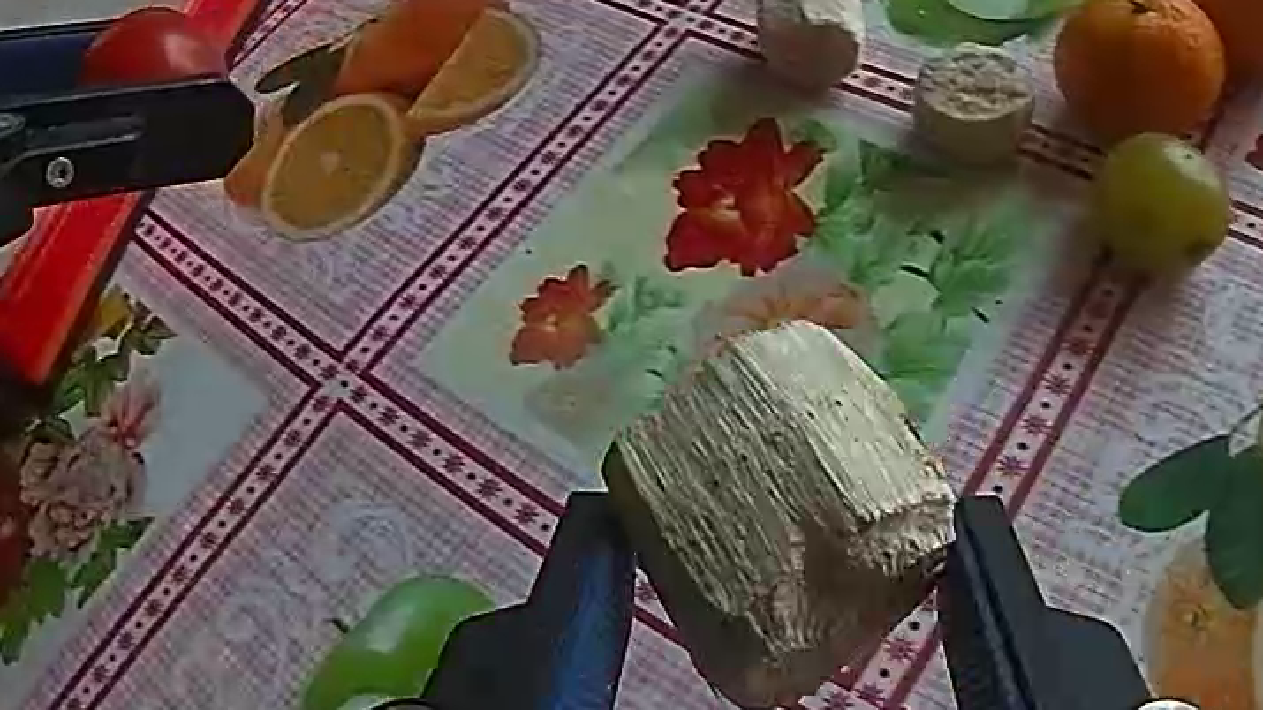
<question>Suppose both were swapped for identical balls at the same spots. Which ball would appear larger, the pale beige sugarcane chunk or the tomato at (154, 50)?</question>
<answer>the pale beige sugarcane chunk</answer>
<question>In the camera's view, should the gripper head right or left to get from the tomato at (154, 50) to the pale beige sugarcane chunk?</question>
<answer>right</answer>
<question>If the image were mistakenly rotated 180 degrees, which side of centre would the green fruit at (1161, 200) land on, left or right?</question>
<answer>left</answer>
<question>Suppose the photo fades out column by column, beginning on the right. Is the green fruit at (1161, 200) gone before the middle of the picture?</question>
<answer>yes</answer>
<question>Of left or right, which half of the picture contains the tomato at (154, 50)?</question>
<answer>left</answer>
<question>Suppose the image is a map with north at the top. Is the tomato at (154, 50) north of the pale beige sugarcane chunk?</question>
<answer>yes</answer>
